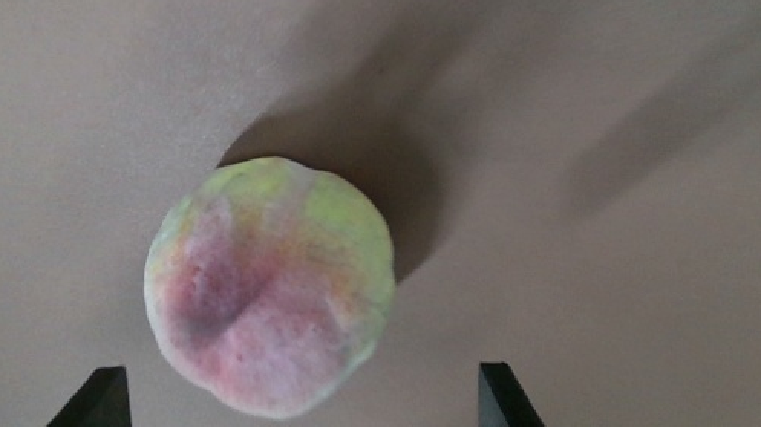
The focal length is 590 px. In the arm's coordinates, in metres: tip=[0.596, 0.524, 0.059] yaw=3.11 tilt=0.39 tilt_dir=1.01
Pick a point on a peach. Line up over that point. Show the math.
Peach: pixel (270, 290)
Going straight down, the gripper lands at: (304, 375)
Error right in the picture ≈ -0.010 m
Error up in the picture ≈ 0.026 m
Picture right, in the arm's axes = (cos(yaw), sin(yaw)) = (cos(3.11), sin(3.11)) = (-1.000, 0.032)
Picture up, in the arm's axes = (-sin(yaw), cos(yaw)) = (-0.032, -1.000)
Move = error right * picture right + error up * picture up = -0.010 * (-1.000, 0.032) + 0.026 * (-0.032, -1.000) = (0.009, -0.026) m
New position = tip + move = (0.596, 0.524) + (0.009, -0.026) = (0.605, 0.498) m
Length of the move = sqrt(0.009^2 + (-0.026)^2) = 0.028 m
Lined up already (within 0.02 m)? 0.028 >= 0.02, so no
